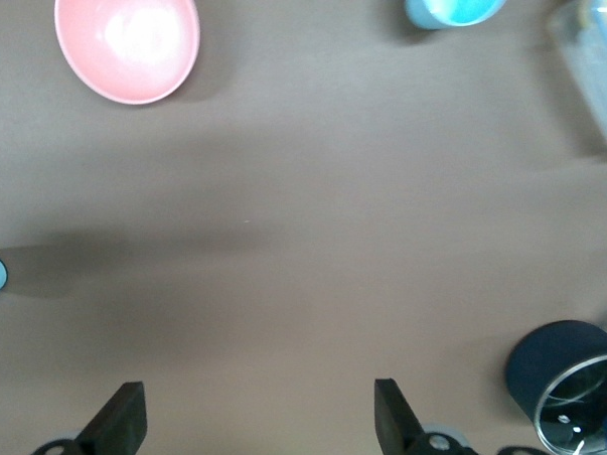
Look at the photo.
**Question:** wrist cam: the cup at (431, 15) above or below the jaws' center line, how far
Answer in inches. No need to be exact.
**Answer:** up: 10

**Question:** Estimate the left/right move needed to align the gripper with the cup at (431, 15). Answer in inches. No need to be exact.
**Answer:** right: 6

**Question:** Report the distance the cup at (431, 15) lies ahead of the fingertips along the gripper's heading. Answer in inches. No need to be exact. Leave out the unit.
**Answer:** 9

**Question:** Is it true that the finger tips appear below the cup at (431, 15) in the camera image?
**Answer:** yes

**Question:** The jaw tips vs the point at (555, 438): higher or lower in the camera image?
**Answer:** higher

